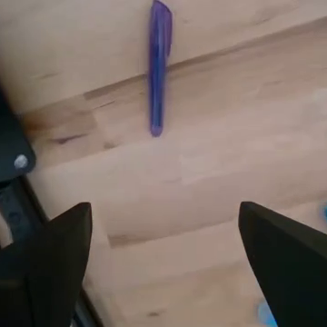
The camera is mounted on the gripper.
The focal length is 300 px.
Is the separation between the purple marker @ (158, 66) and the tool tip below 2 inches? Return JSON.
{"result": false}

